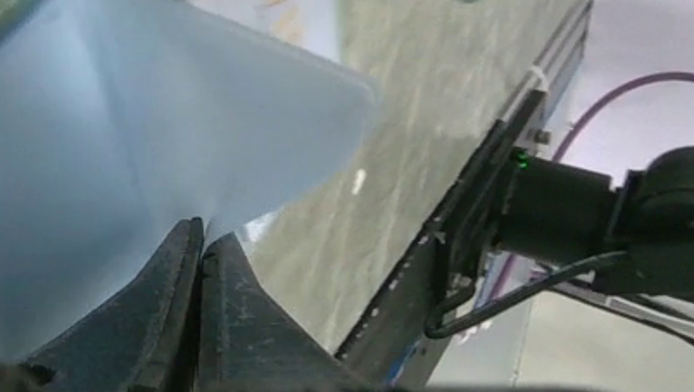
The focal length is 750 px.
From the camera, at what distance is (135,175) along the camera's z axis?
14.0 centimetres

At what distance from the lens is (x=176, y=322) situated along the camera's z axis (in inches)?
3.57

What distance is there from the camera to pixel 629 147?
0.757 meters

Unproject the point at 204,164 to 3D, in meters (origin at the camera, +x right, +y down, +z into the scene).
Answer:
(-0.027, -0.006, 0.136)

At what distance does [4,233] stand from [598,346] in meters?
1.066

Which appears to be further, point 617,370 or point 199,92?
point 617,370

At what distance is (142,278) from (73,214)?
0.030 m

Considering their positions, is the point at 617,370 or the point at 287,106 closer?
the point at 287,106

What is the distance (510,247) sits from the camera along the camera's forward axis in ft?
1.581

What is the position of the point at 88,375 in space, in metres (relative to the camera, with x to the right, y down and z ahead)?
(-0.026, 0.018, 0.073)

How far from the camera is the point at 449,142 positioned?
0.384 m

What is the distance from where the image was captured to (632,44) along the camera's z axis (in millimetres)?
703

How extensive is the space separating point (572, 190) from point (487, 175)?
1.97 inches

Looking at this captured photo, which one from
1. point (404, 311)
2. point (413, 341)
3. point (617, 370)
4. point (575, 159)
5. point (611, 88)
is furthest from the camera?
point (617, 370)

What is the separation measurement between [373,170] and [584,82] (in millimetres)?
509

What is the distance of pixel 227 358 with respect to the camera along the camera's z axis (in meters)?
0.081

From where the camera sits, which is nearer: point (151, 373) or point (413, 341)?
point (151, 373)

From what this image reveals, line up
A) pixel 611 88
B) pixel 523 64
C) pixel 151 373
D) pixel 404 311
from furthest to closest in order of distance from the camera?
pixel 611 88 → pixel 523 64 → pixel 404 311 → pixel 151 373

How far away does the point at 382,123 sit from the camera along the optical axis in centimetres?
28.8

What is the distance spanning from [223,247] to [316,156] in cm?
2.4

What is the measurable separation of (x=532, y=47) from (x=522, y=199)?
118 millimetres

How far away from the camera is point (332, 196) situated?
0.261 meters

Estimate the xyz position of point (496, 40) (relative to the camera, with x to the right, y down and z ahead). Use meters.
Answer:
(0.080, -0.085, 0.417)
